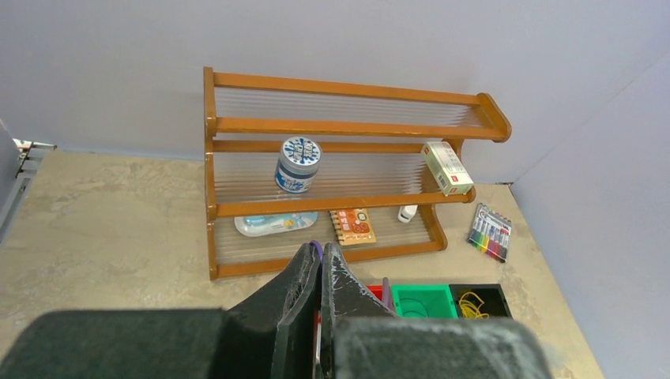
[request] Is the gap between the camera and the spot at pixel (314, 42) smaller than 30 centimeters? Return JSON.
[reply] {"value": false}
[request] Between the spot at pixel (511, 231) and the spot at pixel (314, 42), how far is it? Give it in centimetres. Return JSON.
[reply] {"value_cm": 68.8}
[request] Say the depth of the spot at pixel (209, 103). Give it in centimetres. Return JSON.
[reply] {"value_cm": 41.0}
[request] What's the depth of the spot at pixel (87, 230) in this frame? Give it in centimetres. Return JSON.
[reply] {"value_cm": 57.5}
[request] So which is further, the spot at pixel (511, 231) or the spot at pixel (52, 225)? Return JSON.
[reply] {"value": "spot at pixel (511, 231)"}
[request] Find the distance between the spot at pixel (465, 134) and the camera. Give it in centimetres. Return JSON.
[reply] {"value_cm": 55.5}
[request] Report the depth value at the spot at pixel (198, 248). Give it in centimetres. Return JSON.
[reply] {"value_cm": 61.4}
